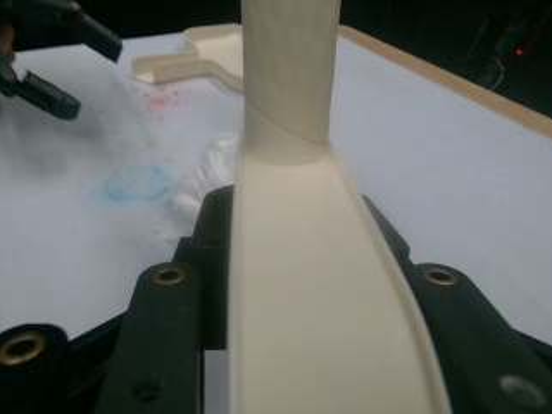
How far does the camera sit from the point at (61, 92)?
~26.0 centimetres
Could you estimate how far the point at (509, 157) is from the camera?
~36.2 centimetres
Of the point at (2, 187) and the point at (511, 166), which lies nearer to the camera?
The point at (2, 187)
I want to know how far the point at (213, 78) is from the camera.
~42.2 centimetres
